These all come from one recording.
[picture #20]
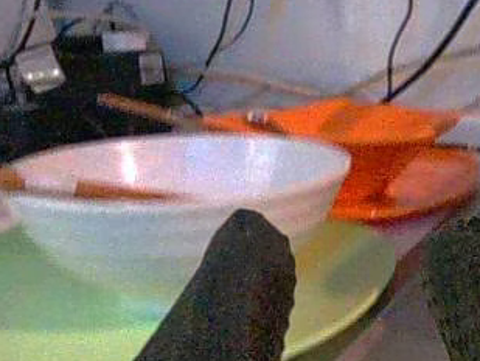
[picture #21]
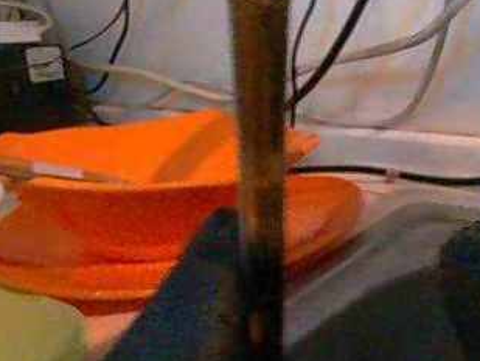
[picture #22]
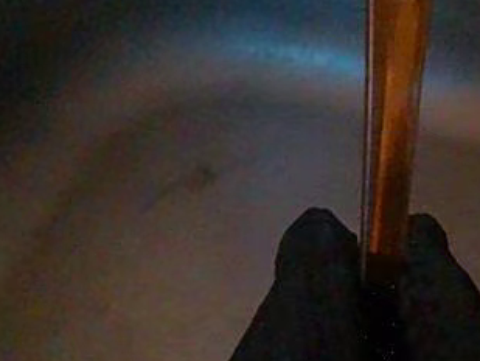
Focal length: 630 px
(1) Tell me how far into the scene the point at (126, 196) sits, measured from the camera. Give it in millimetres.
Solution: 292 millimeters
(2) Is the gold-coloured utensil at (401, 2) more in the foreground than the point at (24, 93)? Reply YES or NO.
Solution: YES
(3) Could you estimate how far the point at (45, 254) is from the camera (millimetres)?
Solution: 275 millimeters
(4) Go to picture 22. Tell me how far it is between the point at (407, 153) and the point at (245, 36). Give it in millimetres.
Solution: 245 millimeters
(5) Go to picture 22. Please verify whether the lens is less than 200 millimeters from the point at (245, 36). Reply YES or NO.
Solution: NO
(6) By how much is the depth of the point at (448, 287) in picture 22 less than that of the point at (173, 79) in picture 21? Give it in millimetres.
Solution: 545 millimeters
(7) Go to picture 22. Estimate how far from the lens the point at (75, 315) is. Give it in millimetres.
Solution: 260 millimeters
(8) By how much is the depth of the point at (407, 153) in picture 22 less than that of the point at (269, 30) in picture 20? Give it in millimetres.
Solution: 641 millimeters
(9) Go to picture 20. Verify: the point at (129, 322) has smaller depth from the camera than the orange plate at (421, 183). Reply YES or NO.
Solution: YES
